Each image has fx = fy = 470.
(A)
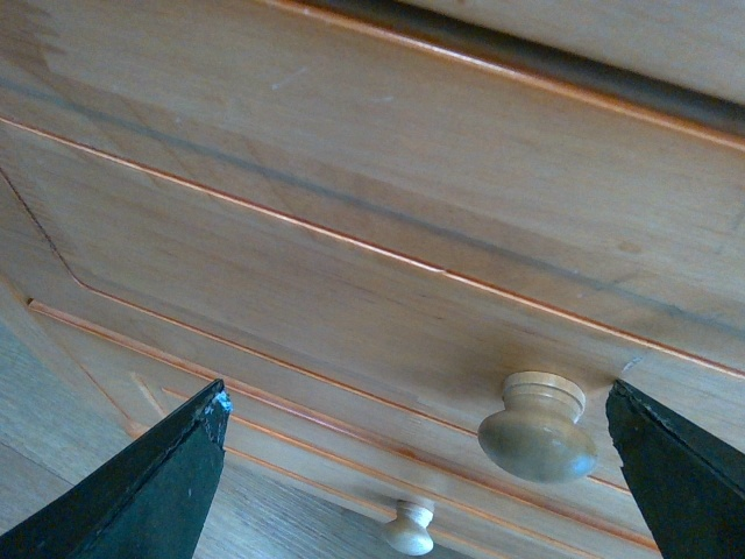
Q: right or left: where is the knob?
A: Right.
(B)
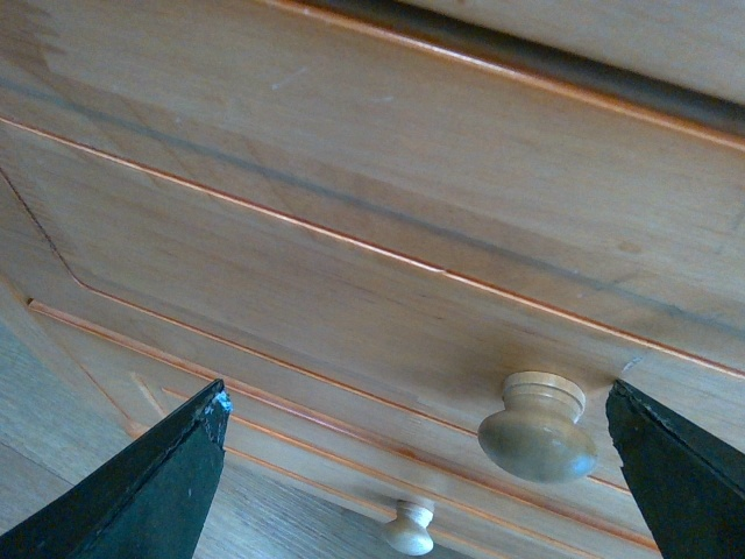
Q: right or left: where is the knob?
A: Right.
